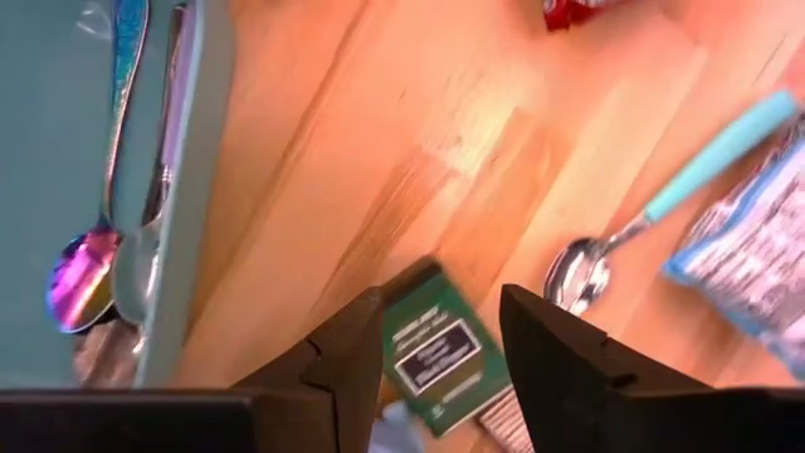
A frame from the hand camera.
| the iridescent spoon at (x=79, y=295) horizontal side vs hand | left |
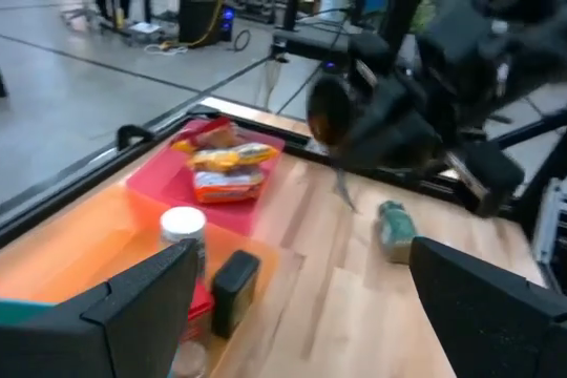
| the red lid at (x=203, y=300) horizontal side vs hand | left |
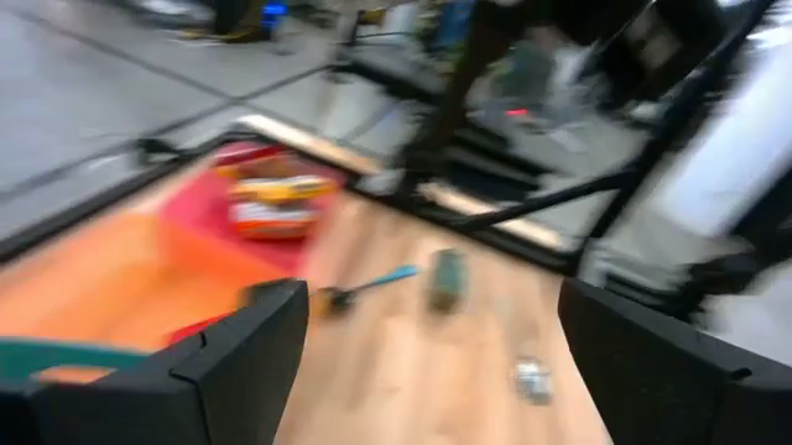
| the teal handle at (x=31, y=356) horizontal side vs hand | left |
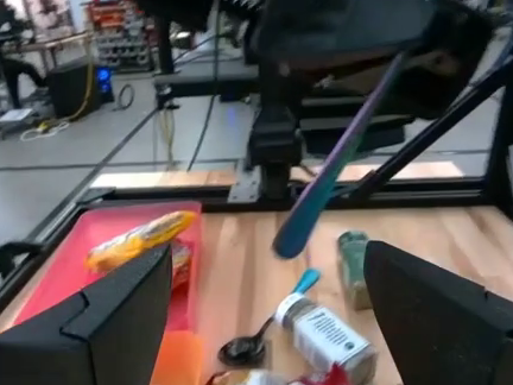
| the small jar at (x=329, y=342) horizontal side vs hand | right |
